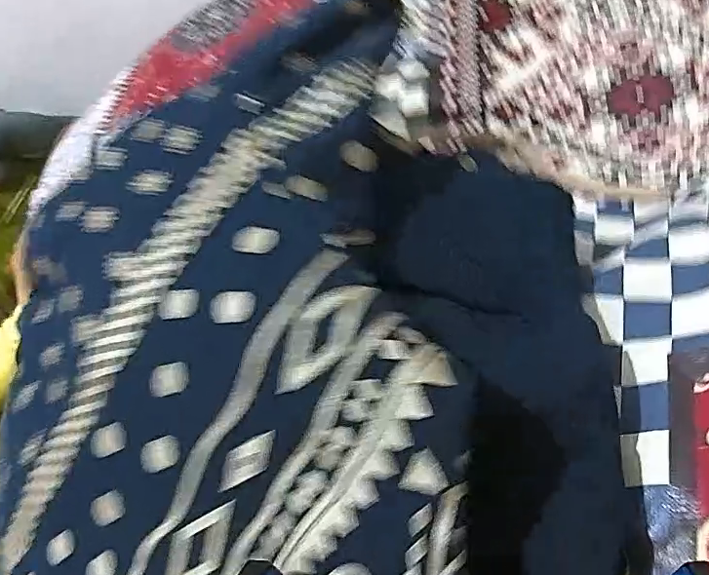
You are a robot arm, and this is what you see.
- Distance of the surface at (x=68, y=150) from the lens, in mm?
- 592 millimetres
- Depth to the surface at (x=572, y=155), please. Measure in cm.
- 26.7 centimetres
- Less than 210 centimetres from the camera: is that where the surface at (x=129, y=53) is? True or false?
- True
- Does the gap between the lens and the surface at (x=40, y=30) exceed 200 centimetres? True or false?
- False
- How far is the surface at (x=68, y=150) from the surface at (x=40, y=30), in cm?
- 109.2 centimetres
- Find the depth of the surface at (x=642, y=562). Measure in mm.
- 120 millimetres
